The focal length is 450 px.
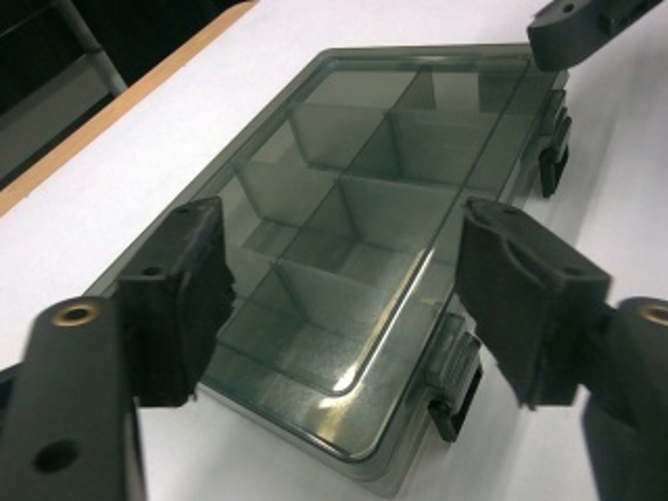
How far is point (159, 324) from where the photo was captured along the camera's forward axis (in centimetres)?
7.6

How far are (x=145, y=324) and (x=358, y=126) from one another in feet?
0.583

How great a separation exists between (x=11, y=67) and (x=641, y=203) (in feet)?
6.586

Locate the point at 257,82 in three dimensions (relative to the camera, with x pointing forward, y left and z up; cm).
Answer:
(37.8, 6.4, 14.1)

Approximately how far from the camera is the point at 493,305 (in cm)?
9.5

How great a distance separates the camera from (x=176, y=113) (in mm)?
381

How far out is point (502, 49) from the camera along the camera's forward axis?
0.216 meters

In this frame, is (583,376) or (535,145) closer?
(583,376)

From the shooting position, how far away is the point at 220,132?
1.104ft

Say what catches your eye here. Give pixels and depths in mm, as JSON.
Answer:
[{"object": "latch", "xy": [454, 380], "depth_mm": 130}, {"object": "box", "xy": [362, 209], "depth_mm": 198}]

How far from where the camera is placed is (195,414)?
0.591ft

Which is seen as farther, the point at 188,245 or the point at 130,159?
the point at 130,159

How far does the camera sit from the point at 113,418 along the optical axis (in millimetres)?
53

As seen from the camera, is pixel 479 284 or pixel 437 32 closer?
pixel 479 284

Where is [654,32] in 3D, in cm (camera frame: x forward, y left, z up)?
(27.4, -18.8, 12.8)

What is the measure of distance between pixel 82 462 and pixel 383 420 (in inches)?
3.12

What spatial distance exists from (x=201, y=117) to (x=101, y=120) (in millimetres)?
182

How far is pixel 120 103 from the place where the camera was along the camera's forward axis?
0.490m
